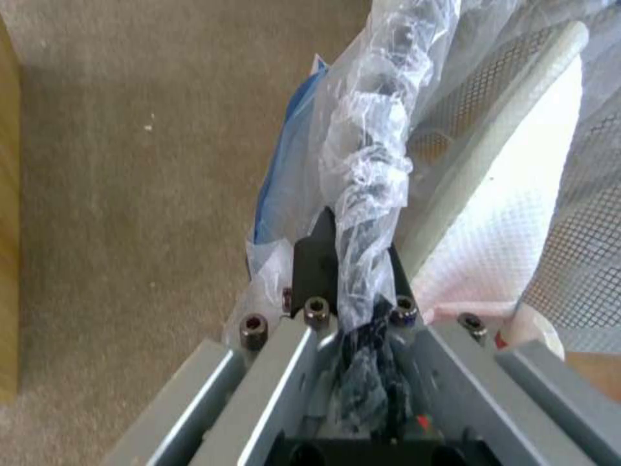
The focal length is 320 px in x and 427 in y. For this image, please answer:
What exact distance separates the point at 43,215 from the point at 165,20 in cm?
38.3

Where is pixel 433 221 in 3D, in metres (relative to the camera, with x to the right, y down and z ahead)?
(0.063, -0.005, 0.160)

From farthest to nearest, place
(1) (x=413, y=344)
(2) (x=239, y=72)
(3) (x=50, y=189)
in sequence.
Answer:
(2) (x=239, y=72) > (3) (x=50, y=189) > (1) (x=413, y=344)

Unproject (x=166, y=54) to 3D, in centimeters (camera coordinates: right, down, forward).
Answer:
(-28.0, -26.4, 61.3)

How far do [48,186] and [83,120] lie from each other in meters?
0.103

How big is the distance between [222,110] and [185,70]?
0.318ft

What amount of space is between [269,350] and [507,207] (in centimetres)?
14.1

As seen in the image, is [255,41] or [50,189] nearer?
[50,189]

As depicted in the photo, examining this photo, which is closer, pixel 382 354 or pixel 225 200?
pixel 382 354

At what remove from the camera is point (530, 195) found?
16.1cm

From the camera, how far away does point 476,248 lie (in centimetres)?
16.6

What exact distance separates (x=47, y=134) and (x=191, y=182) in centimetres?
21.5

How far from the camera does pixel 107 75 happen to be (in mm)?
552

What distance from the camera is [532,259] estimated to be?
0.173 m

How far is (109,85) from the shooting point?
54.7 centimetres

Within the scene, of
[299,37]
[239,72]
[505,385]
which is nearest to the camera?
[505,385]

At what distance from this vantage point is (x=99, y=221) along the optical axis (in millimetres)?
460

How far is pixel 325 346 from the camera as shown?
0.308 ft

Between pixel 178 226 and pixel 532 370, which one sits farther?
pixel 178 226

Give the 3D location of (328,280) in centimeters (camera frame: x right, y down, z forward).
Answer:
(0.6, 1.2, 11.0)

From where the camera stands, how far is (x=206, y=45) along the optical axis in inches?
25.92

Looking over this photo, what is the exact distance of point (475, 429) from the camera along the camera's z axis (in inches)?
2.80

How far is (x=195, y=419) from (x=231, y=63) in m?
0.682
